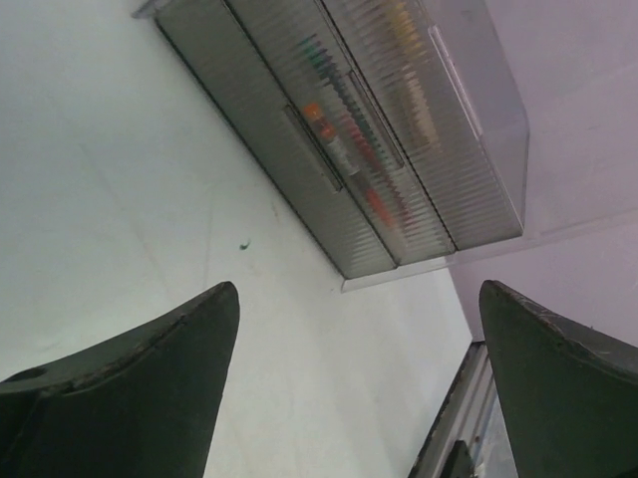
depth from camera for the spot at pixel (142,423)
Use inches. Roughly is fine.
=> 3 in
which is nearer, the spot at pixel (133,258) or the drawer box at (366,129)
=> the spot at pixel (133,258)
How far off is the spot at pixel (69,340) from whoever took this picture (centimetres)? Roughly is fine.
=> 20 cm
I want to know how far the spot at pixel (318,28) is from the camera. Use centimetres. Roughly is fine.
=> 25 cm
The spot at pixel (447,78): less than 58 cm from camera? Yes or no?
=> yes
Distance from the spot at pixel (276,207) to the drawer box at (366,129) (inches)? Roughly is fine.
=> 4 in
